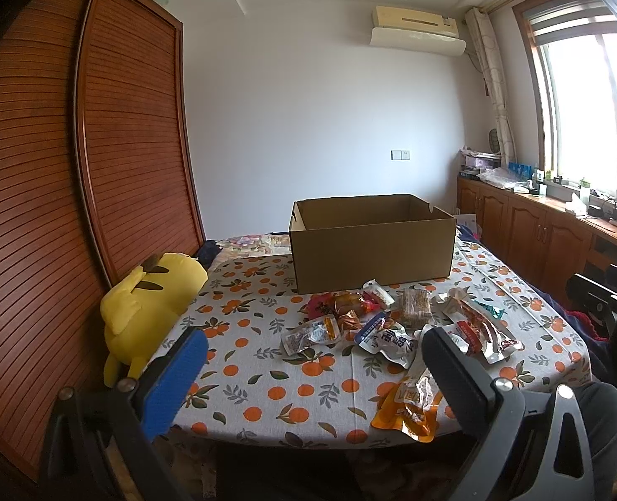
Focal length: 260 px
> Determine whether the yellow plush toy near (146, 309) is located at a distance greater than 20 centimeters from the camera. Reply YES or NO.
YES
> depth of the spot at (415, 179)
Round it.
Approximately 215 centimeters.
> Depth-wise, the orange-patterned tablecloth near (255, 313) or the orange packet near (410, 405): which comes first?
The orange packet, it seems.
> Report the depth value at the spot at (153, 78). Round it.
79 centimeters or so.
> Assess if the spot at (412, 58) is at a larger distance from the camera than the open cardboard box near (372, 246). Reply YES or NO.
YES
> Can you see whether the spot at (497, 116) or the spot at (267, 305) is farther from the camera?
That's the spot at (497, 116).
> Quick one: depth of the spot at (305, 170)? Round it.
It's roughly 215 centimeters from the lens.
